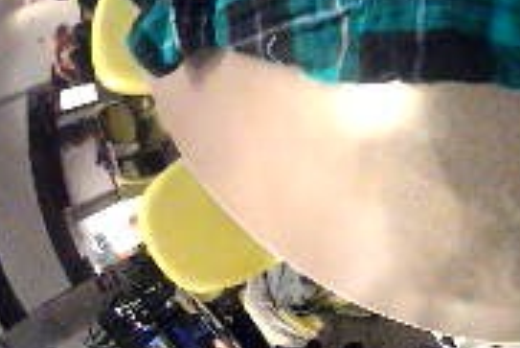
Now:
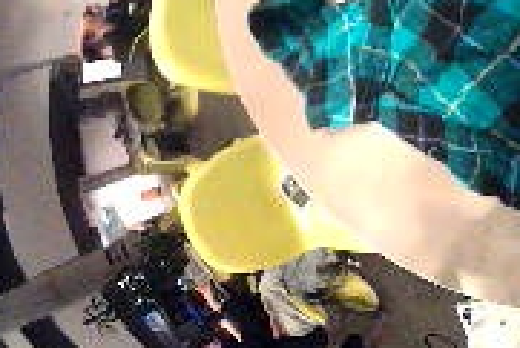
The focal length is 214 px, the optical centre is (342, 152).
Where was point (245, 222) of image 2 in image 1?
[208, 237]
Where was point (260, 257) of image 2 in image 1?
[225, 273]
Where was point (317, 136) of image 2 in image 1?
[192, 109]
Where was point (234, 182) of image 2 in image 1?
[191, 194]
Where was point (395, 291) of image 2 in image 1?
hidden
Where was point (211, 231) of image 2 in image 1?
[173, 251]
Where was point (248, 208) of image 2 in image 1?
[210, 221]
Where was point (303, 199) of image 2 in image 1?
hidden
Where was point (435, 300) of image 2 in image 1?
hidden
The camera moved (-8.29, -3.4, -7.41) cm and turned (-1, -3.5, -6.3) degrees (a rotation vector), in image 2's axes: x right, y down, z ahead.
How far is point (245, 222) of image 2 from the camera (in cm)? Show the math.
Match in image 1: (208, 237)
Lens distortion: too large to triangulate
Estimated depth ≈ 72.4 cm
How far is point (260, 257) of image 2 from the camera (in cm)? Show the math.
Match in image 1: (225, 273)
Lens distortion: too large to triangulate
Estimated depth ≈ 69.5 cm
